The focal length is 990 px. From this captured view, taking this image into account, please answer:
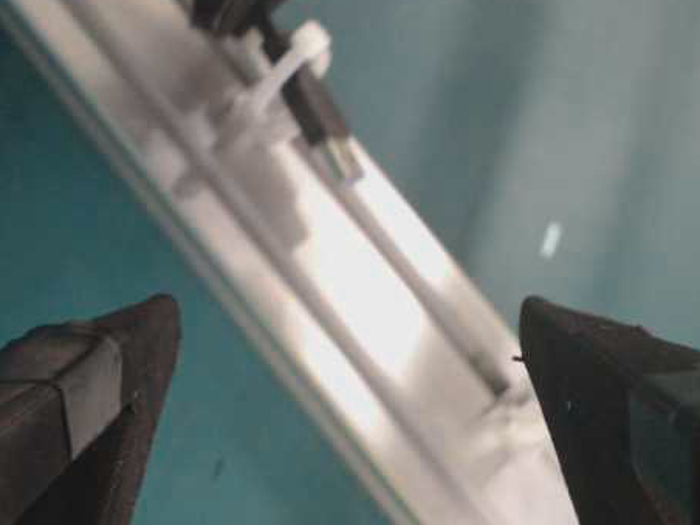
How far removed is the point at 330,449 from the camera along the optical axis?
0.294 meters

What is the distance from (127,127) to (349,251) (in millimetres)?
73

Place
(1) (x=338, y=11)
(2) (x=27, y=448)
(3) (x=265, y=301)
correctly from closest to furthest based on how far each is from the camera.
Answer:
(2) (x=27, y=448) → (3) (x=265, y=301) → (1) (x=338, y=11)

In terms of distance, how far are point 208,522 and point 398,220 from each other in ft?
0.343

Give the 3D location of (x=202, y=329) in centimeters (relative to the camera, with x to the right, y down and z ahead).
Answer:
(-4.5, 2.0, 29.9)

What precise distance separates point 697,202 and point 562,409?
24.6 cm

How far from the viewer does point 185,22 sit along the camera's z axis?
0.298 metres

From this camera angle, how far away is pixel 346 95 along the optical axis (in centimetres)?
33.9

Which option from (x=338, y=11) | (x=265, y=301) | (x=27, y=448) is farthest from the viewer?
(x=338, y=11)

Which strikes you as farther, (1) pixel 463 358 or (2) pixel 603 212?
(2) pixel 603 212

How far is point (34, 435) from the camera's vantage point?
0.101 meters

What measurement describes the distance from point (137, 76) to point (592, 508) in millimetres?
199

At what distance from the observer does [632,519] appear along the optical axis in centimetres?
12.8

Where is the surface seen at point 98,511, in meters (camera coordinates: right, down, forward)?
(-0.033, 0.033, 0.131)

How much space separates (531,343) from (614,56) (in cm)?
24.9

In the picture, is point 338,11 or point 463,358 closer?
point 463,358

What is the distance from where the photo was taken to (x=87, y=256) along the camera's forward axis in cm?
29.7

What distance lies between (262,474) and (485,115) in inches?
5.91

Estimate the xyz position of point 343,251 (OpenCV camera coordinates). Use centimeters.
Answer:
(-0.2, -0.3, 29.1)

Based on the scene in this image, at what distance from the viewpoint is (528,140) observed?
13.94 inches

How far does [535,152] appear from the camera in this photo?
0.353 meters

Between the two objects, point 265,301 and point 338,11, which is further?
point 338,11

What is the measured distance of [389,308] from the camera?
0.289 metres
